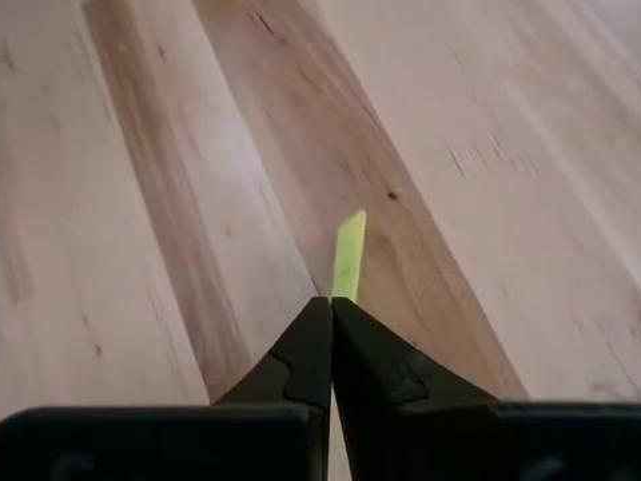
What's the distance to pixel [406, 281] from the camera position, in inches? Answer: 5.4 inches
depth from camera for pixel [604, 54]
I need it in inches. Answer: 6.0 inches
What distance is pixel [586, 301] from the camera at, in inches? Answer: 5.2 inches
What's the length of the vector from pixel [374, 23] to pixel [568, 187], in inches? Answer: 3.5 inches
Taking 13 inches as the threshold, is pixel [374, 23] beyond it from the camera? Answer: no
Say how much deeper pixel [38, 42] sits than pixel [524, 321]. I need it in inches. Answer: 1.6 inches
